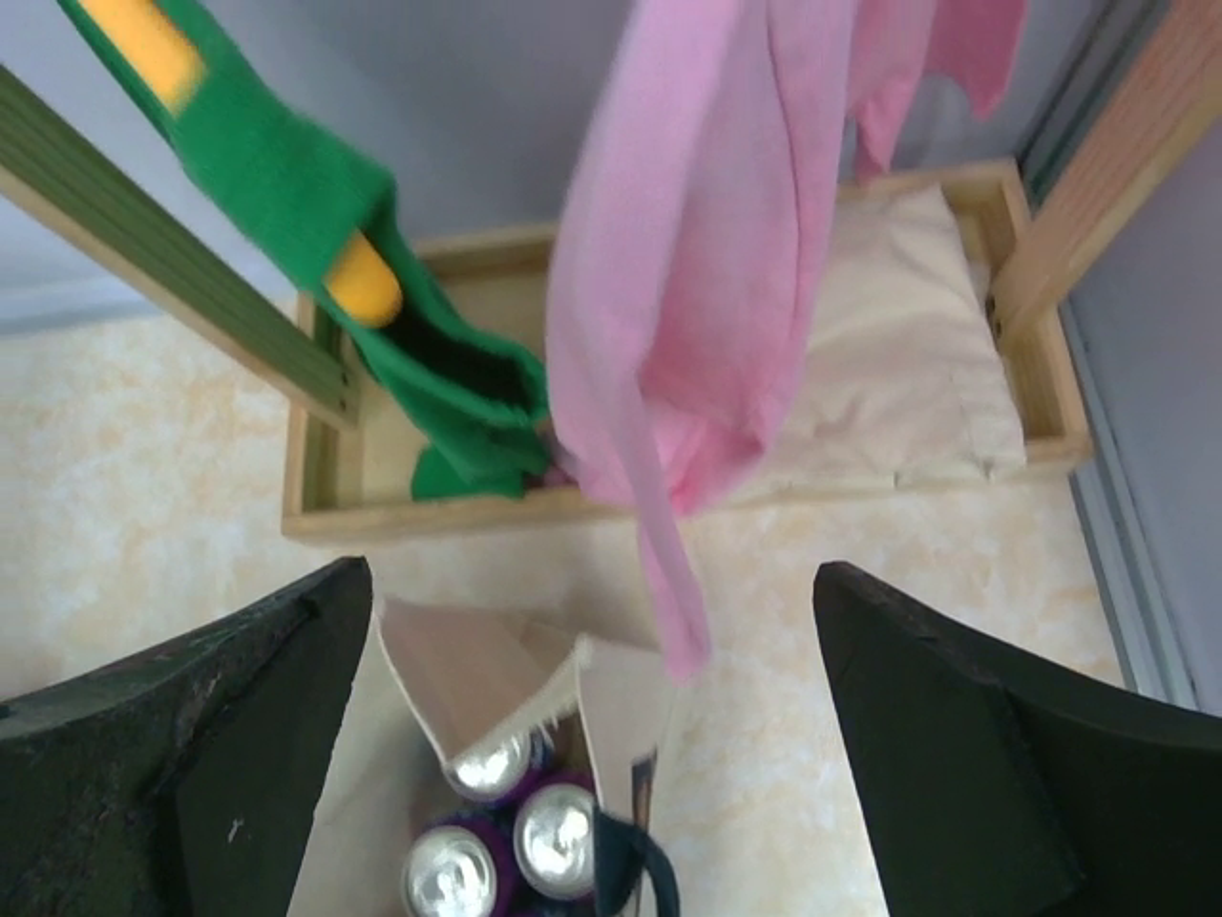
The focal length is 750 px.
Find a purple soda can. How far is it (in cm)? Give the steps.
Location: (503, 774)
Opposite edges: (457, 791), (554, 753)
Size in the image = sqrt((554 - 457)^2 + (791 - 753)^2) = 104 px
True size: about 5.9 cm
Distance = focal length * true size / size in the image = 750 * 5.9 / 104 = 42.5 cm
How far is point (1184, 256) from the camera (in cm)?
44.8
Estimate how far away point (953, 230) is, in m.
0.539
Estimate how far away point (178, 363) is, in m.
0.663
